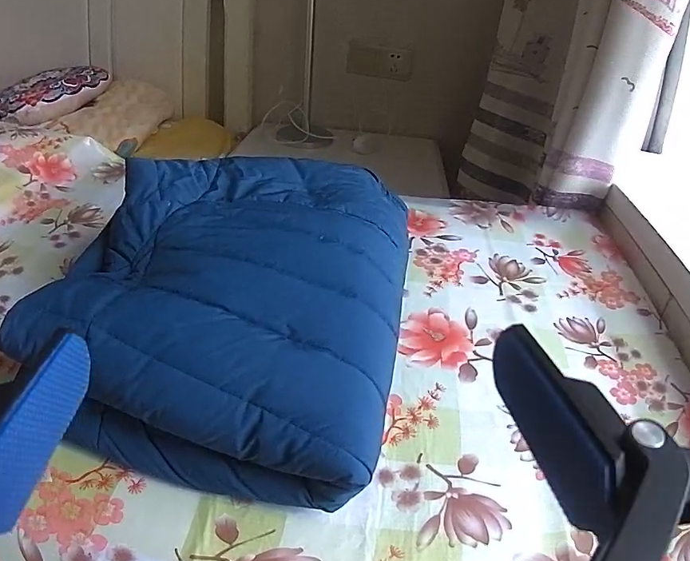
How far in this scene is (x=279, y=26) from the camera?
1.193m

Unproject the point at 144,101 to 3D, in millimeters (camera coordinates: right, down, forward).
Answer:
(-537, -473, 1193)

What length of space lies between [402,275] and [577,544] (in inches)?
10.52

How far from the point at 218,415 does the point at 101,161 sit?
58.5 cm

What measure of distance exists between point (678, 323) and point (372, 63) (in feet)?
3.409

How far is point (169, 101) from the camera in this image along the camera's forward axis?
4.273 feet

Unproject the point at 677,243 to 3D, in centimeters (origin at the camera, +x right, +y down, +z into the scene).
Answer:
(41.5, -2.6, 51.6)

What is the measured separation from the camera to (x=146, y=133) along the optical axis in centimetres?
115.7

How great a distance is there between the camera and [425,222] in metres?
0.639

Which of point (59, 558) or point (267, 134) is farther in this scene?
point (267, 134)

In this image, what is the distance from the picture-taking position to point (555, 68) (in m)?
0.867

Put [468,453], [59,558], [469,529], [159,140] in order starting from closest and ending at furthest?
1. [59,558]
2. [469,529]
3. [468,453]
4. [159,140]

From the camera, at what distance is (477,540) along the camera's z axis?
297mm

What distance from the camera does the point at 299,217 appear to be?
1.334 feet

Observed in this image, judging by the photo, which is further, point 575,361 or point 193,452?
point 575,361

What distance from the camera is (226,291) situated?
31.9cm

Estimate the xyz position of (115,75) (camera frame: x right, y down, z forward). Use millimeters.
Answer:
(-680, -594, 1267)

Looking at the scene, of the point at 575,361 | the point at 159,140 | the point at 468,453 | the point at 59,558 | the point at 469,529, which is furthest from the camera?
the point at 159,140

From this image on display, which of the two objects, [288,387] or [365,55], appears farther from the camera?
[365,55]

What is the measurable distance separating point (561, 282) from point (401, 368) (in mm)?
250

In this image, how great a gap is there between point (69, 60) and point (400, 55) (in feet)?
3.317

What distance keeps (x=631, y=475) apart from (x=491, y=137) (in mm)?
1035

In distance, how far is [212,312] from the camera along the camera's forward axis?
30.0 centimetres
